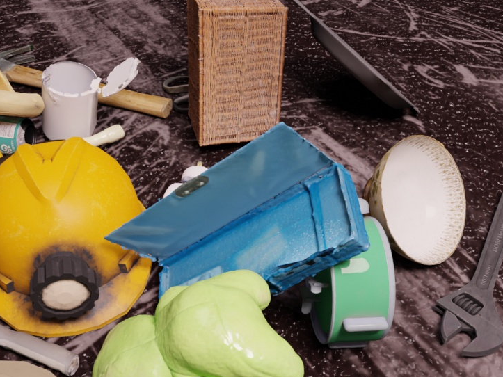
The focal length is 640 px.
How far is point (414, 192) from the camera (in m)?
0.690
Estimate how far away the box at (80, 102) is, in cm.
86.9
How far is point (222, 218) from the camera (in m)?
0.539
